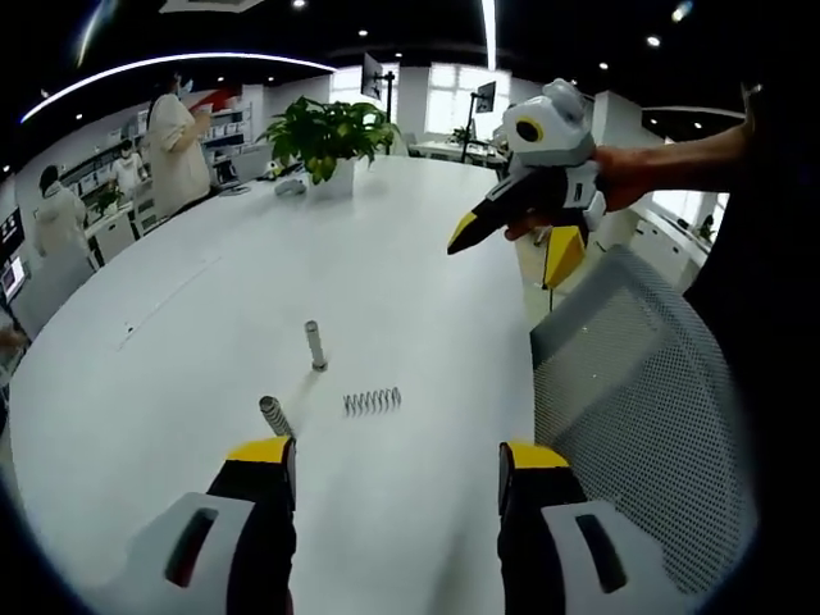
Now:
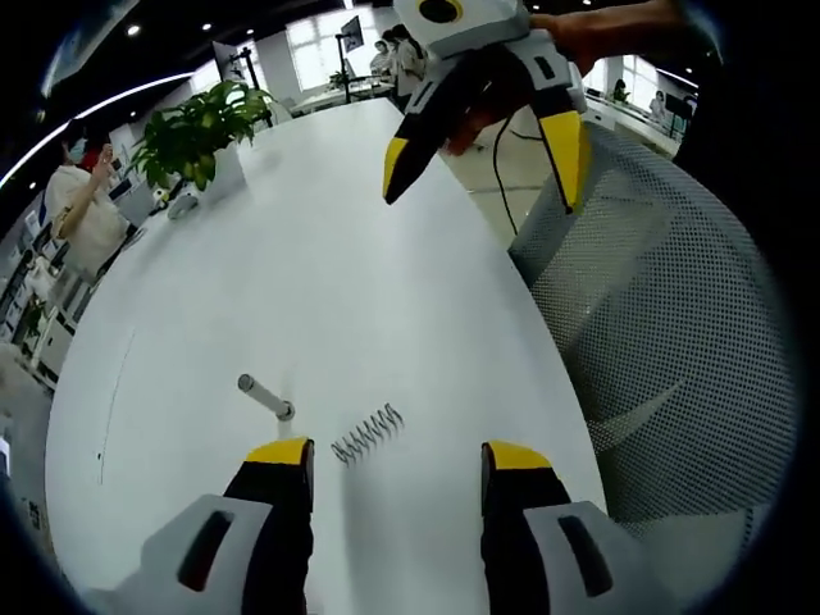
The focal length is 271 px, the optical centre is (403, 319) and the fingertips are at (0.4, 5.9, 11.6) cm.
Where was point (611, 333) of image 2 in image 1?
[596, 431]
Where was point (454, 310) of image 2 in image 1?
[471, 354]
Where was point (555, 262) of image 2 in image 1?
[563, 354]
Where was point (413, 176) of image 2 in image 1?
[470, 243]
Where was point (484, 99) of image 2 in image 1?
[545, 205]
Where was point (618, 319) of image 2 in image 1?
[603, 420]
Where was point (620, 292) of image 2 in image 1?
[610, 397]
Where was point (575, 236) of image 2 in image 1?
[583, 336]
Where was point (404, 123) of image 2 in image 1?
[481, 204]
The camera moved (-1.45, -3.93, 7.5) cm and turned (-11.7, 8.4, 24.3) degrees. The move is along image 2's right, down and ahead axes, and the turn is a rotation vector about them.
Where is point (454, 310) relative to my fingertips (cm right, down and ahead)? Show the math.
Match in image 1: (471, 354)
Lens distortion: small
With the camera's turn undone = (471, 354) rotated by (11.7, -8.4, -24.3) degrees = (428, 278)
Shift in y = 278 - 310 = -32 px
Pixels from centre = 278 - 319 = -41 px
Depth = (focal length * move down - pixels from centre * move ahead) / shift = (271 * (-3.93) - (-41) * 7.5) / (-32) = (-1065.03 - (-307.5)) / (-32) = -757.53 / (-32) = 23.7 cm
Right of the camera = (x - centre x) * depth / focal length = (454 - 403) * 23.7 / 271 = 4.5 cm
Down from the camera = (y - centre y) * depth / focal length = (310 - 319) * 23.7 / 271 = -0.8 cm
From the fingertips = (right, down, depth) - fingertips = (4.5, -0.8, 23.7) - (0.4, 5.9, 11.6) = (4.1, -6.7, 12.1) cm
Between the fingers? no
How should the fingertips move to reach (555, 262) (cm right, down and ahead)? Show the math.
Match in image 1: (563, 354)
Lens distortion: large, but it has little effect on this depth
With the camera's turn undone = (563, 354) rotated by (11.7, -8.4, -24.3) degrees = (506, 242)
Shift in x = 506 - 555 = -49 px
Pixels from centre = 506 - 403 = 103 px
Depth = (focal length * move right - pixels from centre * move ahead) / shift = (271 * (-1.45) - 103 * 7.5) / (-49) = (-392.95 - 772.5) / (-49) = -1165.45 / (-49) = 23.8 cm
Right of the camera: about 15.4 cm
Down from the camera: about -5.8 cm
From the fingertips = (right, down, depth) - fingertips = (15.4, -5.8, 23.8) - (0.4, 5.9, 11.6) = (15.0, -11.7, 12.2) cm
Between the fingers? no
